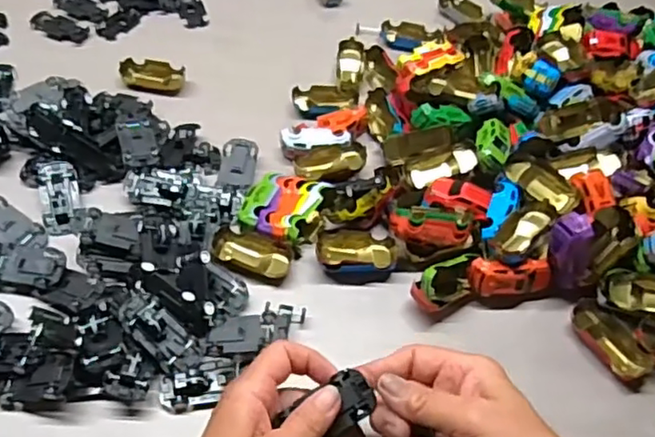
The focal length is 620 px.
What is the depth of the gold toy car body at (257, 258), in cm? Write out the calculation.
Opposite edges: (213, 242), (290, 271)
Actual size ≈ 6.6 cm
Size in pixels = √((290 - 213)² + (271 - 242)²) = 82 px
Depth = focal length · actual size / size in pixels = 620 · 6.6 / 82 = 49.9 cm
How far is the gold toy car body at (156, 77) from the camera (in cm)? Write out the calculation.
Opposite edges: (118, 71), (185, 82)
Actual size ≈ 6.7 cm
Size in pixels = √((185 - 118)² + (82 - 71)²) = 68 px
Depth = focal length · actual size / size in pixels = 620 · 6.7 / 68 = 61.1 cm
